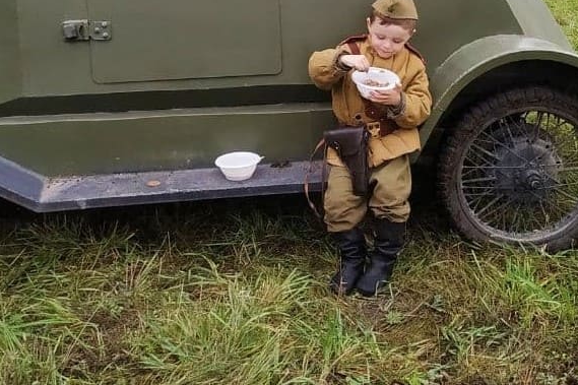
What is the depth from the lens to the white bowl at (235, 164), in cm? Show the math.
Opposite edges: (215, 160), (261, 160)
Real size parallel to the image plane ≈ 18.2 cm
Apparent size = 261 − 215 = 46 px
Focal length ≈ 870 px
Distance from the camera = focal length × real size ÷ apparent size = 870 × 18.2 ÷ 46 = 344.2 cm
